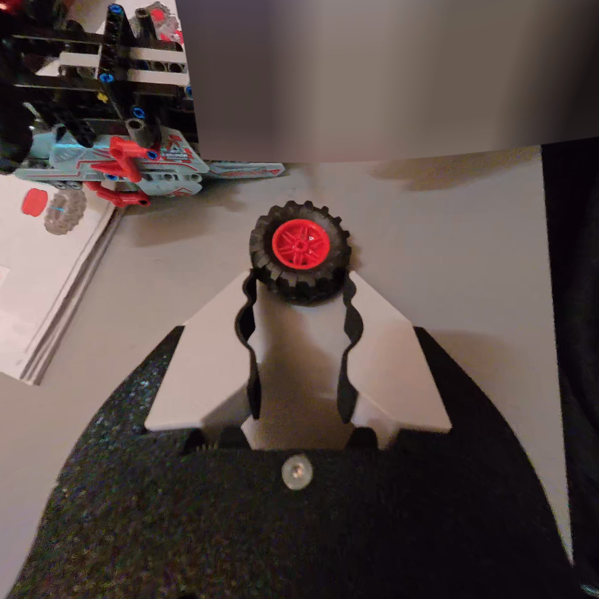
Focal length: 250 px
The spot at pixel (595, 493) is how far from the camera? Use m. 0.117
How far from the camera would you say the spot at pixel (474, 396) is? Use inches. 2.7
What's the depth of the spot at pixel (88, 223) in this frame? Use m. 0.187
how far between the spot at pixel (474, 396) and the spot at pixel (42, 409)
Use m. 0.233
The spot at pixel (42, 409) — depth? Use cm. 15.9
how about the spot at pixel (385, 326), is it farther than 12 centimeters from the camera No.
